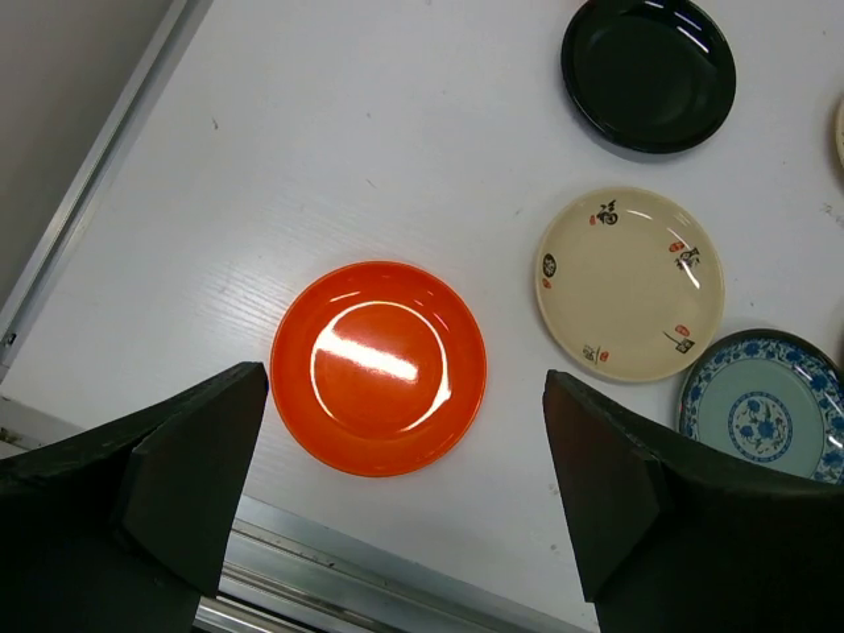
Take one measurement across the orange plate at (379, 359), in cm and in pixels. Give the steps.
Actual size ≈ 14.9 cm
Edges: (377, 261), (377, 475)
Apparent size = 475 − 261 = 214 px
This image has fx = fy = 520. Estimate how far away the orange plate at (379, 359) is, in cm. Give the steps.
Distance from the camera = focal length × actual size ÷ apparent size = 520 × 14.9 ÷ 214 = 36.2 cm
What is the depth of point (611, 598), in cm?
9.6
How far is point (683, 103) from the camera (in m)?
0.429
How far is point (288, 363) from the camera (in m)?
0.358
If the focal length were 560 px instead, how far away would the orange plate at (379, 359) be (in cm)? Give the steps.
Distance from the camera = focal length × actual size ÷ apparent size = 560 × 14.9 ÷ 214 = 39.0 cm
